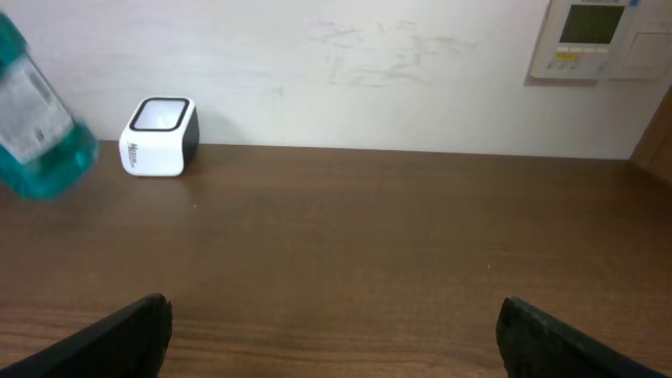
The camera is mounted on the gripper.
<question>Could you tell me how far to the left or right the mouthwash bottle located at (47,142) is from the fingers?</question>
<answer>0.23 metres to the left.</answer>
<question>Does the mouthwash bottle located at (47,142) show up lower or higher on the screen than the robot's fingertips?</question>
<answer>Higher.</answer>
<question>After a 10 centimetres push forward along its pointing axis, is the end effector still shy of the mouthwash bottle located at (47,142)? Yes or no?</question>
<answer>Yes.</answer>
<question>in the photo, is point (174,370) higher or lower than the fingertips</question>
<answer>Lower.</answer>
